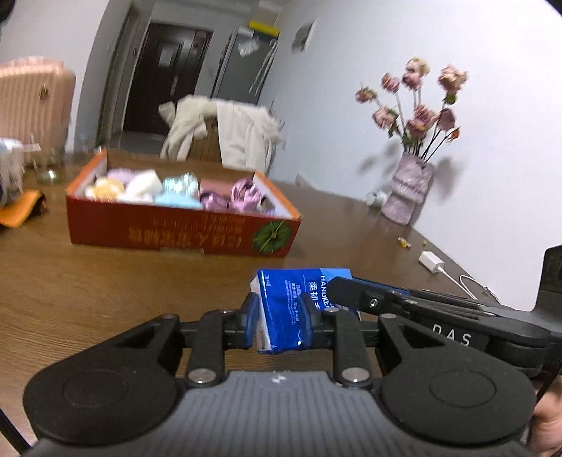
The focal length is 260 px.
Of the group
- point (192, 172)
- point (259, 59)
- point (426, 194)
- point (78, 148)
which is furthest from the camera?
point (259, 59)

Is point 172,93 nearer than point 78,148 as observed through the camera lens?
No

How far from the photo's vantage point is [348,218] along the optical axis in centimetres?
70.0

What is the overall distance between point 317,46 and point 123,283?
2151 mm

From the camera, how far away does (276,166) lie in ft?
7.026

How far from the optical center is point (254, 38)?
242.9cm

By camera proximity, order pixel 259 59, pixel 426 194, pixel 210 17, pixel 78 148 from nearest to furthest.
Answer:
1. pixel 426 194
2. pixel 78 148
3. pixel 259 59
4. pixel 210 17

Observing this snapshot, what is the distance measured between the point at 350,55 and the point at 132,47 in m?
3.692

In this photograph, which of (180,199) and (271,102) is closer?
(180,199)

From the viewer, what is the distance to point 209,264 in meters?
0.338

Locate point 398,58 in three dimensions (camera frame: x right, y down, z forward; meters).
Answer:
(0.561, -0.833, 0.937)

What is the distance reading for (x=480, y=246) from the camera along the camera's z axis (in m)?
0.624

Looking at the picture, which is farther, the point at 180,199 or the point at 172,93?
the point at 172,93

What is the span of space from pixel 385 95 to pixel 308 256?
1018 mm

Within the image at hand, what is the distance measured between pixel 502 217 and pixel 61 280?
96.1 cm

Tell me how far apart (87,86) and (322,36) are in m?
2.385

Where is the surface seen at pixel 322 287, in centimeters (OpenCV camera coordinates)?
(2.9, 3.6, 17.4)

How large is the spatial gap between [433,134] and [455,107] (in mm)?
210

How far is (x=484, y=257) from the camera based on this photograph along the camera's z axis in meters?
0.607

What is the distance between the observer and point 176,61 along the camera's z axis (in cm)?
360.0

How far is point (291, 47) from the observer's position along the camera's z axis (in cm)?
214.4

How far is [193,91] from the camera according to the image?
3.985 metres

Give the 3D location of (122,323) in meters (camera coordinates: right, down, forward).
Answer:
(-0.152, 0.085, 0.209)
